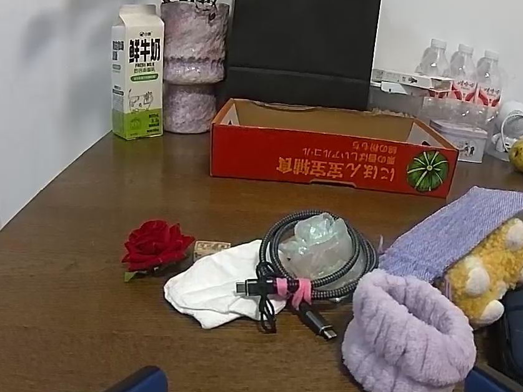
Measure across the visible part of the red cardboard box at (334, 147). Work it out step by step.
Actual size ≈ 32.7 cm
Endpoints: (211, 136), (457, 159)
Size in pixels = √((457 − 211)² + (159 − 136)²) = 247 px
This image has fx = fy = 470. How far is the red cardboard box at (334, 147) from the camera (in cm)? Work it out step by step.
Depth = focal length × actual size ÷ size in pixels = 470 × 32.7 ÷ 247 = 62.2 cm
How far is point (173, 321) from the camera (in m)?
0.319
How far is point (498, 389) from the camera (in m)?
0.116
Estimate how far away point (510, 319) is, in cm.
32.5
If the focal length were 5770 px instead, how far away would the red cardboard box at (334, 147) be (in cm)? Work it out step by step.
Depth = focal length × actual size ÷ size in pixels = 5770 × 32.7 ÷ 247 = 763.9 cm
